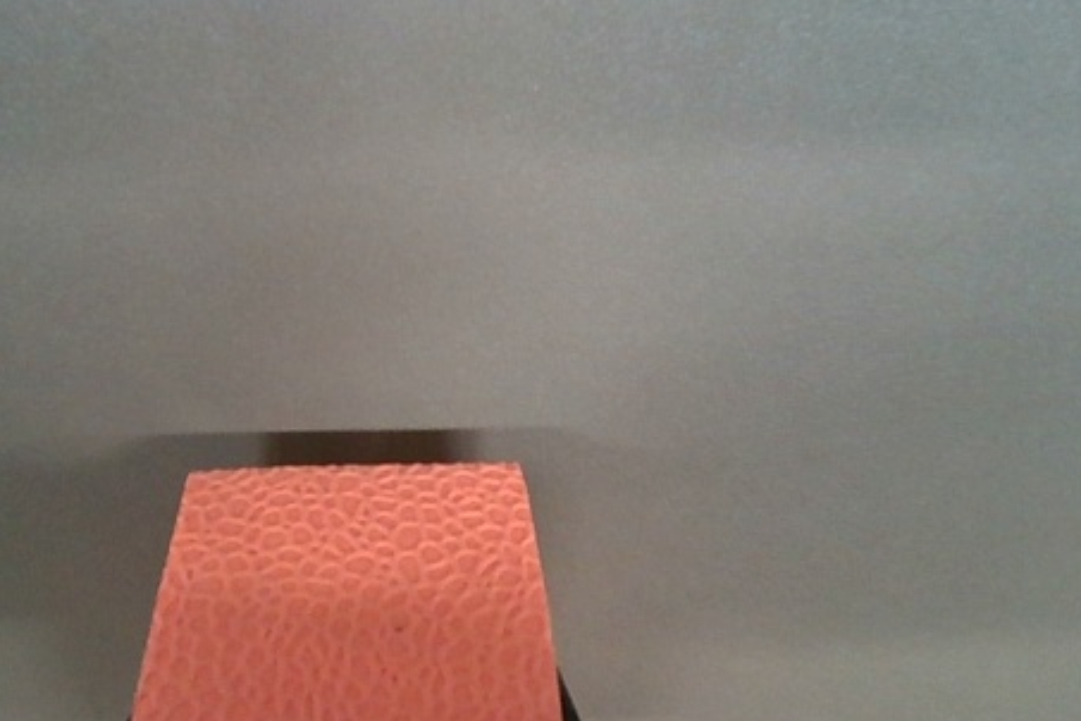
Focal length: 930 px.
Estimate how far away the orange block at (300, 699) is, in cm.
12.2
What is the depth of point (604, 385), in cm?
18.0
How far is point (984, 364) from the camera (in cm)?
17.7
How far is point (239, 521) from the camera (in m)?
0.144
